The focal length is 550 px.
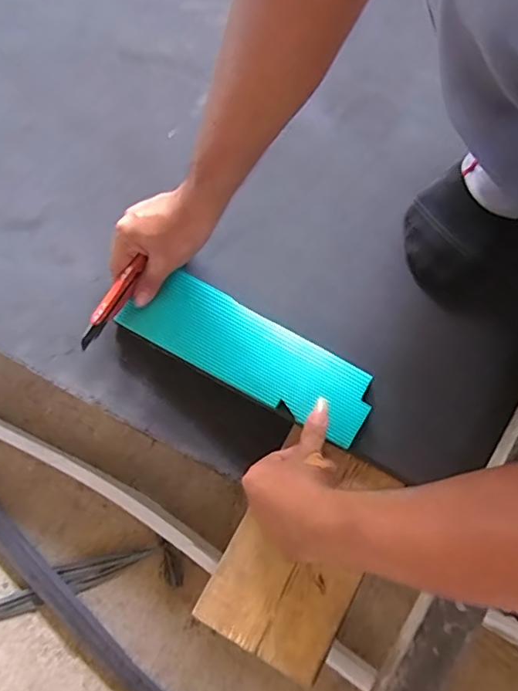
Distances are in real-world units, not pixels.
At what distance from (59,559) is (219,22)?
708 mm

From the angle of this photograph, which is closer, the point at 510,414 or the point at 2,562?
the point at 510,414

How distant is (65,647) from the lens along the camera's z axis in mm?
638

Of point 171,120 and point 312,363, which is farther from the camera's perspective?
point 171,120

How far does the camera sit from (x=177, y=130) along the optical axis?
689 millimetres

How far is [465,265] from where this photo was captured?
0.582 metres

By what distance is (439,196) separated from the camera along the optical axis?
0.593m

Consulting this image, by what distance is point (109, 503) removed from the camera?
68.7cm

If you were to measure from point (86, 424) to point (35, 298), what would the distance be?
185 millimetres

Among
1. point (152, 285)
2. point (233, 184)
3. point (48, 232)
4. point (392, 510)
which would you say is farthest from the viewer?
point (48, 232)

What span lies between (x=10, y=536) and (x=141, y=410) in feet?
0.832

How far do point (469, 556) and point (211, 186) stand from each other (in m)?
0.368

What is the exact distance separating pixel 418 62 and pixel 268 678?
73.0 centimetres

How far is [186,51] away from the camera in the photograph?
713 millimetres

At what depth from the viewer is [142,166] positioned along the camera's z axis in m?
0.682

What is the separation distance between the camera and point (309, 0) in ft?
1.275

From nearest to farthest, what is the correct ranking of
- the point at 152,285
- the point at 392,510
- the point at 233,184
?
the point at 392,510 < the point at 233,184 < the point at 152,285

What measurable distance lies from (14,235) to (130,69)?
0.263 meters

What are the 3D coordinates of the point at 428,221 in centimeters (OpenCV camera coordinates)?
(18.1, -13.2, 59.2)

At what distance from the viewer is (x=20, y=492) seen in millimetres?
681

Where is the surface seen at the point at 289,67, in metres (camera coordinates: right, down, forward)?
(0.023, -0.214, 0.428)

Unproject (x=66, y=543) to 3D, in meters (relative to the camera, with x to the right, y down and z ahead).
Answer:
(-0.239, 0.245, 0.667)
